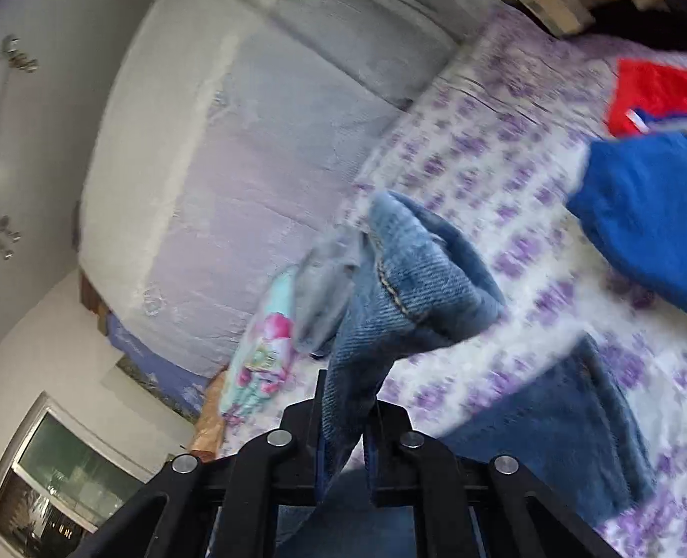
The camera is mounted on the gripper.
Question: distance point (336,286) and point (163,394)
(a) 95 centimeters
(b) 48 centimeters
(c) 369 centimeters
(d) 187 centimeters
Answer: d

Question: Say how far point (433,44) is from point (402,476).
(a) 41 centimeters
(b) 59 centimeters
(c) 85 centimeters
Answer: c

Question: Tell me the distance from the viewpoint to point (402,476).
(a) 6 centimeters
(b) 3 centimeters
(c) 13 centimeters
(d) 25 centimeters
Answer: a

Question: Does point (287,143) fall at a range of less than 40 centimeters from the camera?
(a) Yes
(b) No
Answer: b

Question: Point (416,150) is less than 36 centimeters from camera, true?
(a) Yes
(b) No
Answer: b

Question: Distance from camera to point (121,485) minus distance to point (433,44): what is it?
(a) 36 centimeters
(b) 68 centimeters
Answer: b

